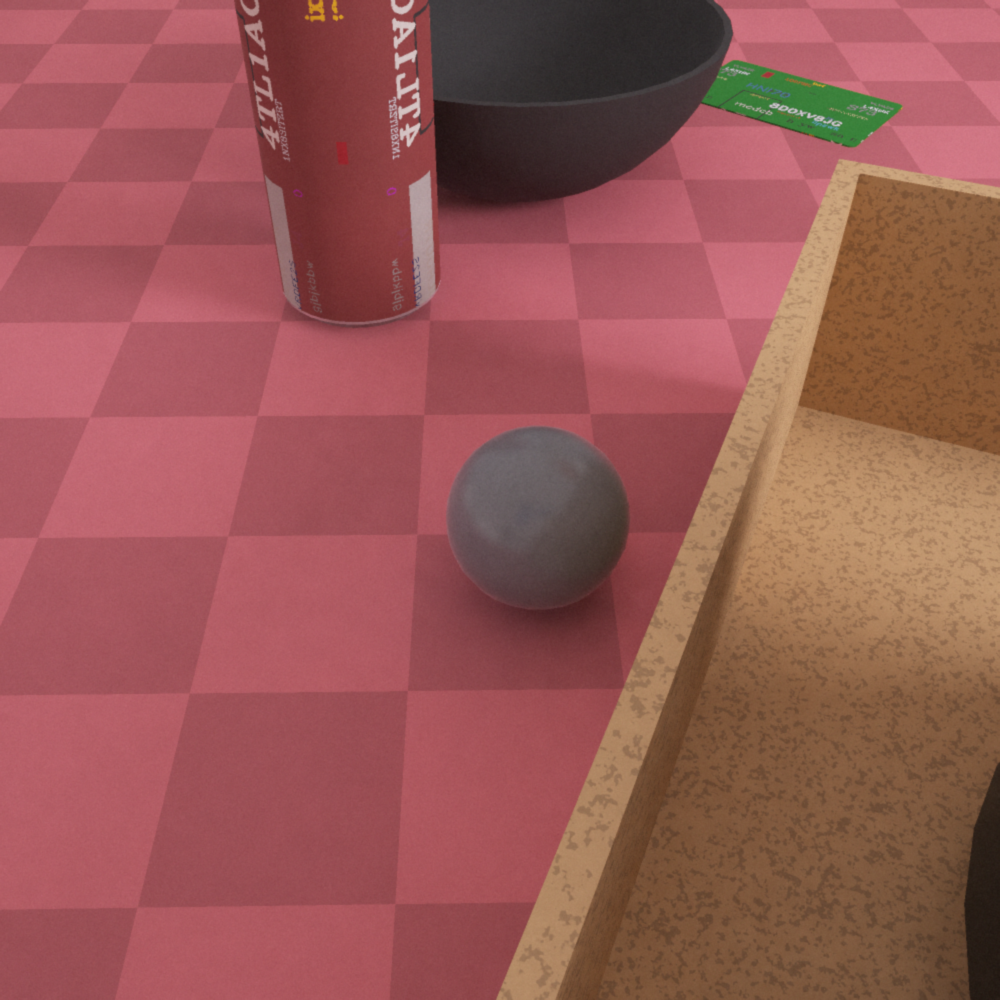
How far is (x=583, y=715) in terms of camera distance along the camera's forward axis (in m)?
0.22

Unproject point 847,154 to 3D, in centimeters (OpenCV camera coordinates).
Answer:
(14.4, -14.3, 42.1)

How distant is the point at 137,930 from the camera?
0.19 m

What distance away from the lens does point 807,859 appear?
196 millimetres

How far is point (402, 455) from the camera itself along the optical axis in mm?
285

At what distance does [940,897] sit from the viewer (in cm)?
19.1

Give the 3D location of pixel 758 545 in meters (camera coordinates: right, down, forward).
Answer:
(0.065, 0.011, 0.256)

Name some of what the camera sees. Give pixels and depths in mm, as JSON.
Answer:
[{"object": "bowl", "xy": [562, 70], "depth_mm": 440}, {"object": "card", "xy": [798, 103], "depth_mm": 455}]

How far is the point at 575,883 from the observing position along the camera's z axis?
0.12 meters

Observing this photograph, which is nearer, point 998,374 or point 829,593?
point 829,593

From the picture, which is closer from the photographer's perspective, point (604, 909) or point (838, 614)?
point (604, 909)

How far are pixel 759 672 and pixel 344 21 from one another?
0.628ft

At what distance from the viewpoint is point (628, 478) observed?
278mm

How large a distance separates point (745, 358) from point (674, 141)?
154 mm

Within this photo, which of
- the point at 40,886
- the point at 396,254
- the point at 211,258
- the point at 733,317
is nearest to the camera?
the point at 40,886

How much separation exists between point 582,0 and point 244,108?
0.15 meters

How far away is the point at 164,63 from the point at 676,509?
1.207ft

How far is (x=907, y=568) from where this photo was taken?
0.25 metres
